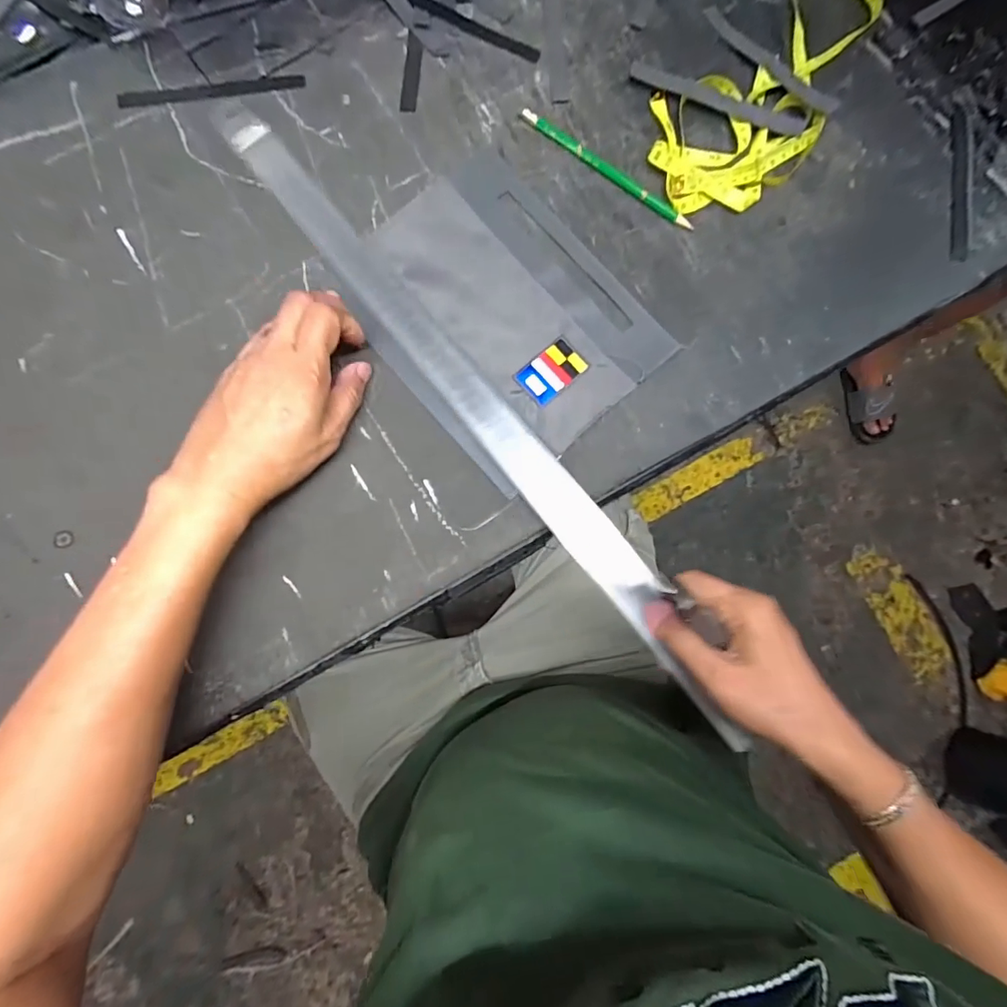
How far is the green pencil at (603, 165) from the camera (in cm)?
38.8
